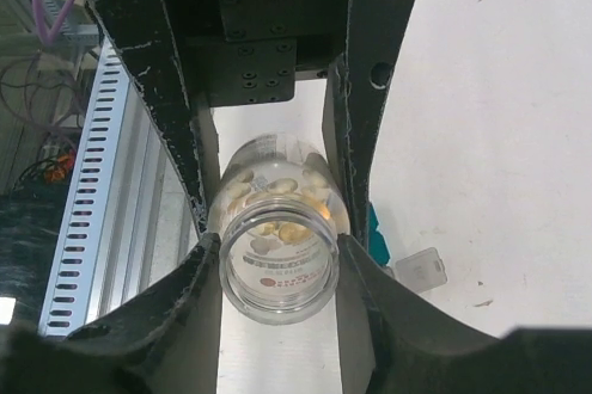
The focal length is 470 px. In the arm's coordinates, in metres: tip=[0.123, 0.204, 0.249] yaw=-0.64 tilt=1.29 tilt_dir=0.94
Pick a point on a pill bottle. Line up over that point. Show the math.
Pill bottle: at (278, 210)
Going straight down, the gripper lands at: (281, 245)
Error right in the image ≈ 0.000 m
Error up in the image ≈ 0.007 m
Image right, in the arm's axes = (cos(yaw), sin(yaw)) = (cos(-0.64), sin(-0.64)) = (0.802, -0.597)
Image up, in the arm's axes = (-sin(yaw), cos(yaw)) = (0.597, 0.802)
Move = error right * image right + error up * image up = 0.000 * (0.802, -0.597) + 0.007 * (0.597, 0.802) = (0.004, 0.006) m
New position = tip + move = (0.123, 0.204) + (0.004, 0.006) = (0.127, 0.210) m
Distance to move = sqrt(0.004^2 + 0.006^2) = 0.007 m
Already lined up (within 0.02 m)? 0.007 < 0.02, so yes
